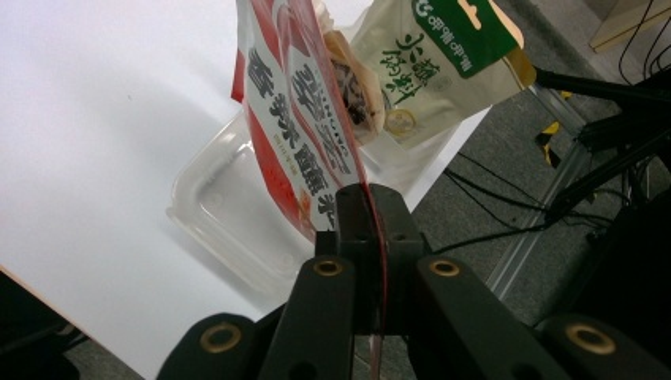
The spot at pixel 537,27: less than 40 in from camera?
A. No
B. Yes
A
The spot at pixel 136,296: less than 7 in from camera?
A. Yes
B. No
B
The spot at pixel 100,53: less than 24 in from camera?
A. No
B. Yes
B
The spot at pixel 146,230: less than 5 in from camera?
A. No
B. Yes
A
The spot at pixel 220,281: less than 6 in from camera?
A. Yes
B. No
B
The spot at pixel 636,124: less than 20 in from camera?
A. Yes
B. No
B
